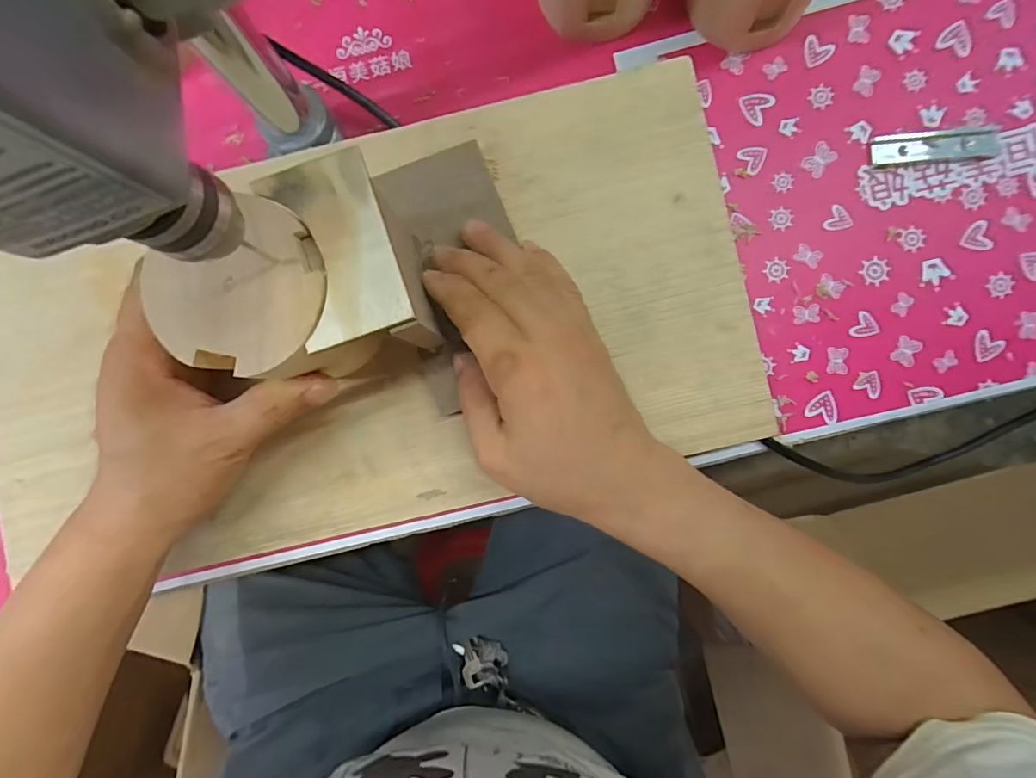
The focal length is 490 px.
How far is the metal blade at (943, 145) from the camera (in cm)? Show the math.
Edges: (869, 153), (1001, 143)
Actual size ≈ 8.4 cm
Apparent size = √((1001 - 869)² + (153 - 143)²) = 132 px
Distance from the camera = focal length · actual size / apparent size = 490 · 8.4 / 132 = 31.2 cm
